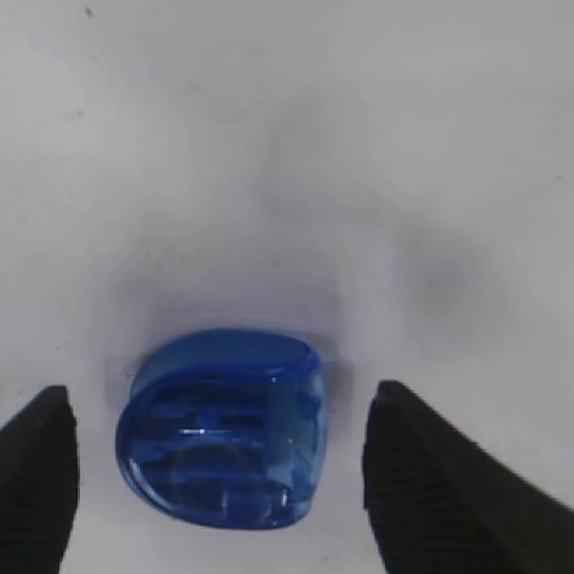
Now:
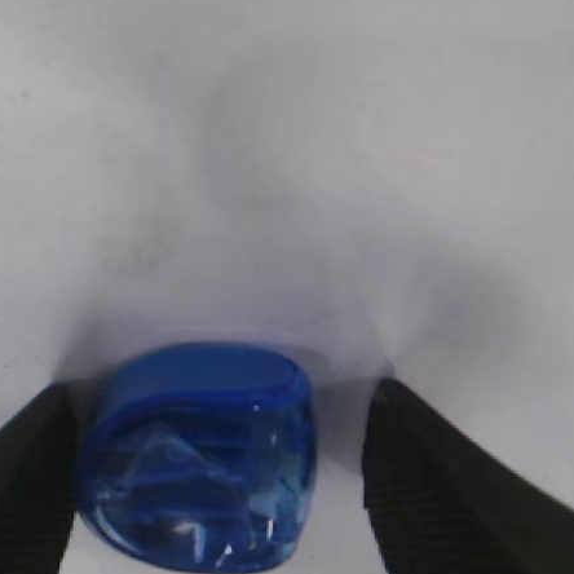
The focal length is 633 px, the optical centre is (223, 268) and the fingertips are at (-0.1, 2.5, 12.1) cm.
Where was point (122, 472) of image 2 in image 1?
[157, 436]
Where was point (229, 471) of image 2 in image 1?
[250, 437]
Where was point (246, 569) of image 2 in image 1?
[265, 525]
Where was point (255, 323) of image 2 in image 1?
[273, 313]
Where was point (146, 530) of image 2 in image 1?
[179, 489]
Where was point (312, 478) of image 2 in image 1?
[322, 446]
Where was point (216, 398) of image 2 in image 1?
[239, 369]
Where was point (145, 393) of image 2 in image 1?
[178, 364]
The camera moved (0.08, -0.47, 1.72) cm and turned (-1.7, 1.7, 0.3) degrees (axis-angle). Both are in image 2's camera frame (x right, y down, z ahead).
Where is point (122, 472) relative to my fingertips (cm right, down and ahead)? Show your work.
Same point in image 1: (157, 436)
Lens distortion: small
With the camera's turn undone = (157, 436) rotated by (1.7, -1.7, -0.3) degrees = (139, 417)
Disparity in y = 417 - 472 = -55 px
Pixels from centre = 417 - 268 = 149 px
Depth = (focal length * move down - pixels from centre * move ahead) / disparity = (633 * (-0.47) - 149 * 1.72) / (-55) = (-297.51 - 256.28) / (-55) = -553.79 / (-55) = 10.1 cm
Right of the camera = (x - centre x) * depth / focal length = (122 - 223) * 10.1 / 633 = -1.6 cm
Down from the camera = (y - centre y) * depth / focal length = (472 - 268) * 10.1 / 633 = 3.3 cm
Offset = (right, down, depth) - fingertips = (-1.6, 3.3, 10.1) - (-0.1, 2.5, 12.1) = (-1.5, 0.8, -2.0) cm
Is that point where the fingertips would close? yes
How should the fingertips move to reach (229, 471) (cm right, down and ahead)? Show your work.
Same point in image 1: (250, 437)
Lens distortion: small
With the camera's turn undone = (250, 437) rotated by (1.7, -1.7, -0.3) degrees = (232, 417)
Disparity in y = 417 - 471 = -54 px
Pixels from centre = 417 - 268 = 149 px
Depth = (focal length * move down - pixels from centre * move ahead) / disparity = (633 * (-0.47) - 149 * 1.72) / (-54) = (-297.51 - 256.28) / (-54) = -553.79 / (-54) = 10.3 cm
Right of the camera = (x - centre x) * depth / focal length = (229 - 223) * 10.3 / 633 = 0.1 cm
Down from the camera = (y - centre y) * depth / focal length = (471 - 268) * 10.3 / 633 = 3.3 cm
Offset = (right, down, depth) - fingertips = (0.1, 3.3, 10.3) - (-0.1, 2.5, 12.1) = (0.2, 0.8, -1.8) cm
Is that point where the fingertips would close? yes
